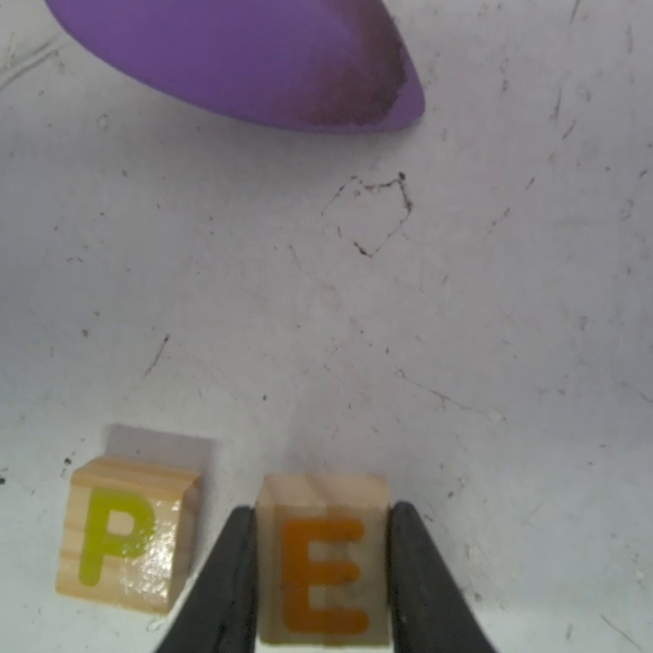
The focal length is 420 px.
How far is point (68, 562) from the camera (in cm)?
10.6
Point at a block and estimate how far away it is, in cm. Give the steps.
Location: (131, 501)
Edges: (64, 523), (193, 544)
Apparent size = √((193 - 64)² + (544 - 523)²) = 131 px
Actual size ≈ 3.3 cm
Distance = focal length × actual size / apparent size = 420 × 3.3 / 131 = 10.6 cm
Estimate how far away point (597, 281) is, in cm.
11.5
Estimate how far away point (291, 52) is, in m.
0.105
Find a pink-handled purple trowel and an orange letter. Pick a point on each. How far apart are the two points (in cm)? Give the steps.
Pink-handled purple trowel: at (246, 20), depth ≈ 10.2 cm
Orange letter: at (304, 573), depth ≈ 8.7 cm
Gap across the image ≈ 11.8 cm
Depth gap = 10.2 - 8.7 = 1.5 cm
Distance = √(gap across the image² + depth gap²) = √(11.8² + 1.5²) = 11.9 cm
